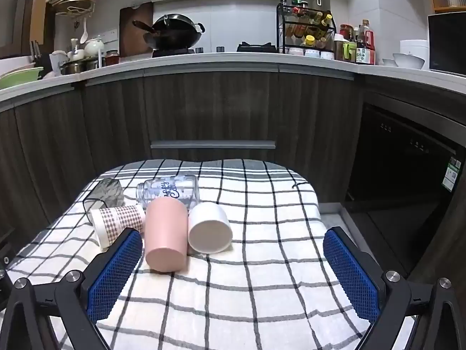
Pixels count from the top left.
> Which side of the pink cup at [165, 237], left or right from the camera's view, is nearer to the dark dishwasher for a hand to reach in?
right
> Is the dark dishwasher's pixel column index in the image higher than the pink cup at [165, 237]'s?
yes
> If the dark dishwasher and the pink cup at [165, 237] were lined up directly in front of the lens without changing how far each is from it, which would stay fully visible, the dark dishwasher or the pink cup at [165, 237]?
the pink cup
> A shout from the camera bounces off each object. Which of the pink cup at [165, 237] or the dark dishwasher sends its echo back quicker?
the pink cup
